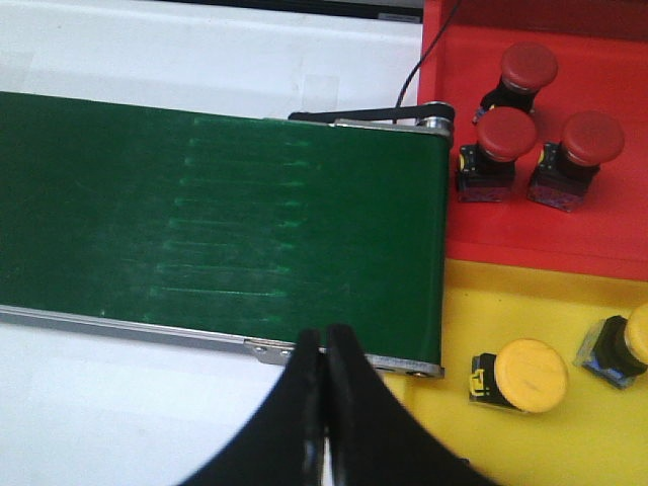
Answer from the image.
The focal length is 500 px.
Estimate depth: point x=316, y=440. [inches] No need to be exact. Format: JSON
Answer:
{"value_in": 3}
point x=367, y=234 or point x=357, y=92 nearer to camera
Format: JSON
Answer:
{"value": "point x=367, y=234"}
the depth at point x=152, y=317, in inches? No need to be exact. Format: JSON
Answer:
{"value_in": 11}
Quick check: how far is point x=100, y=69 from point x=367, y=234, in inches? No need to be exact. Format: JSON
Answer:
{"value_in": 12}
